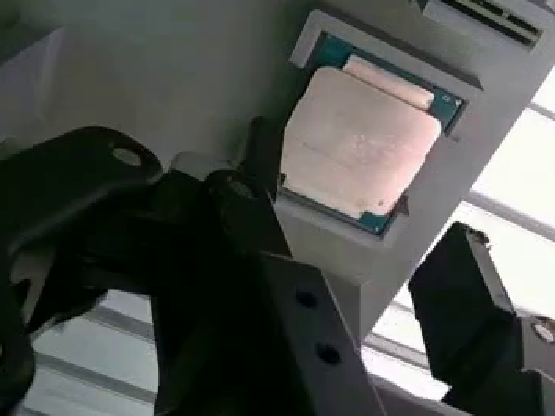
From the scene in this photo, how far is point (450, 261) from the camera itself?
141mm

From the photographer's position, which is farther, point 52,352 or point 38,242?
point 52,352

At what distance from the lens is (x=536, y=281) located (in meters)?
0.236

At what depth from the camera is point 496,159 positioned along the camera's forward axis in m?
0.211

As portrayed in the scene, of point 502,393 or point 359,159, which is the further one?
point 359,159

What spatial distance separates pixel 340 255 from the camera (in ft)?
0.756

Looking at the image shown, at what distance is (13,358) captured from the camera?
0.065 metres

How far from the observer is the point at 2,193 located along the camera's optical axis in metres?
0.087

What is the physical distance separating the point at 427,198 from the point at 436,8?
0.238 feet

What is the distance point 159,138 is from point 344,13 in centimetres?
7.5

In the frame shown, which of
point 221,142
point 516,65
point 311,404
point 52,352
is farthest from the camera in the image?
point 52,352

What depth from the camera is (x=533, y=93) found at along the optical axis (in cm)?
19.2

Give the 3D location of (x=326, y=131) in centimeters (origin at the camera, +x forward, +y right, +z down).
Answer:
(19.1, 1.5, -2.3)

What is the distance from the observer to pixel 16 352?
0.065 metres

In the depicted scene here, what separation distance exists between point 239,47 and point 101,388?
0.588 ft

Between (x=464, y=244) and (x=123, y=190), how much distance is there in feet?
0.256

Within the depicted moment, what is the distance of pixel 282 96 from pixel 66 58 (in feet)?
0.230

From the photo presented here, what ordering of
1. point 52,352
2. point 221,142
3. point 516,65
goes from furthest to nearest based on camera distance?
point 52,352
point 221,142
point 516,65

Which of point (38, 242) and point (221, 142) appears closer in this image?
point (38, 242)

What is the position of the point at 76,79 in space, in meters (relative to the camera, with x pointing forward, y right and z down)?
(0.207, -0.065, -0.042)

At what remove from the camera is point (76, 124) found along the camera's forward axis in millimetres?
215

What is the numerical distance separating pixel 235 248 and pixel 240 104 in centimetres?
11.7

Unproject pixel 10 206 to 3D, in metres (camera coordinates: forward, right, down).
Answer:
(0.085, -0.036, 0.000)
